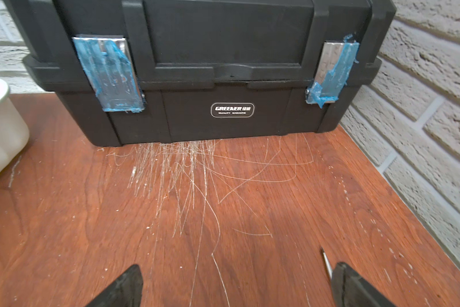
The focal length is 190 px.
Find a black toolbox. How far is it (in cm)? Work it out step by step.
Position in the image: (224, 54)
Edges: (27, 70), (377, 70)
Span in pixels = 377 − 27 = 350 px
Actual span ≈ 38.4 cm
Distance from the camera = focal length × actual span / span in pixels = 190 × 38.4 / 350 = 20.8 cm
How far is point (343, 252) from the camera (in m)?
0.21
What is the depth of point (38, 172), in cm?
23.3
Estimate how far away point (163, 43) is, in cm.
18.4
